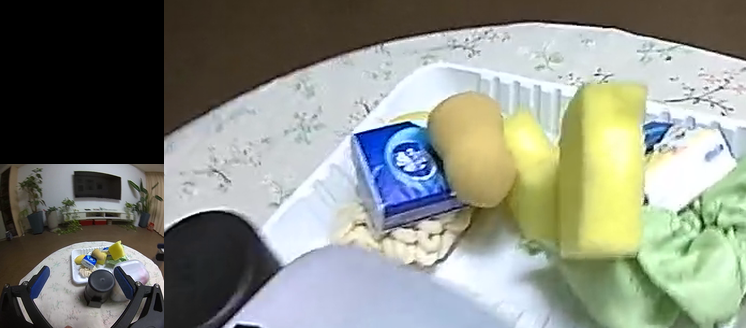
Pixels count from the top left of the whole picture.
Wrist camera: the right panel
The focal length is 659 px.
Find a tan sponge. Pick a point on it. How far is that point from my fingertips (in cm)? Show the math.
Where the fingertips would meet: at (558, 323), depth ≈ 12.9 cm
Tan sponge: at (472, 144), depth ≈ 31.9 cm
Ahead = object depth − fingertip depth = 31.9 − 12.9 = 19.0 cm
Right of the fingertips ≈ -4.0 cm
Down from the fingertips ≈ -3.5 cm
Total distance = √(ahead² + right² + down²) = √(19.0² + (-4.0)² + (-3.5)²) = 19.7 cm
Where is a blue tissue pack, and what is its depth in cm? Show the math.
Location: (403, 173)
Opposite edges: (394, 123), (419, 221)
Size in the image = √((419 − 394)² + (221 − 123)²) = 101 px
True size ≈ 5.5 cm
Depth = focal length × true size / size in the image = 659 × 5.5 / 101 = 35.9 cm
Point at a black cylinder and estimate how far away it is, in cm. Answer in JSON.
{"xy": [198, 295], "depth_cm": 21.5}
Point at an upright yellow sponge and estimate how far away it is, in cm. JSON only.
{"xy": [601, 173], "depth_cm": 24.8}
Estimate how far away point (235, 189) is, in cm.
42.9
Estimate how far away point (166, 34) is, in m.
1.77
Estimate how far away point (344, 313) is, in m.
0.19
